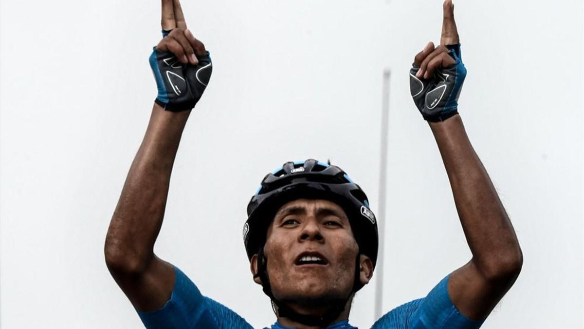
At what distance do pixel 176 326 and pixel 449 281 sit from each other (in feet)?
5.62

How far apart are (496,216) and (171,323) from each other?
2.10 metres

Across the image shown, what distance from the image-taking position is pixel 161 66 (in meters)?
8.43

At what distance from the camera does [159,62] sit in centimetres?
843

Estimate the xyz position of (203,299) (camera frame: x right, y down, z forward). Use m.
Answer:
(-0.57, 0.87, 8.65)

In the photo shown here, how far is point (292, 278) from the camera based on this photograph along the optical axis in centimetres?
871

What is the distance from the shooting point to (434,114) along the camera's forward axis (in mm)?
8438

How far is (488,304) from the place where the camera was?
8.20 metres

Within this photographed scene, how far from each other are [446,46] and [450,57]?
0.34 feet

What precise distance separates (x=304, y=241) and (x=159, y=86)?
1393 mm

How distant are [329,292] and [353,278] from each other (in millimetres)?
289

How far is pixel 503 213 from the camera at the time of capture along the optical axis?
817 centimetres

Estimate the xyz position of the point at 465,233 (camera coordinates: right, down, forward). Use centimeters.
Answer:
(105, 42, 817)

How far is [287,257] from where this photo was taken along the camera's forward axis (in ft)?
28.8

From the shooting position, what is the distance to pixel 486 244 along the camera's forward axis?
806 centimetres

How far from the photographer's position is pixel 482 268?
8094mm

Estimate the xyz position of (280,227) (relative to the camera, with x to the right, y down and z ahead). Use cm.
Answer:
(-8, 42, 903)

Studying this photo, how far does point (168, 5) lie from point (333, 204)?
1.76m
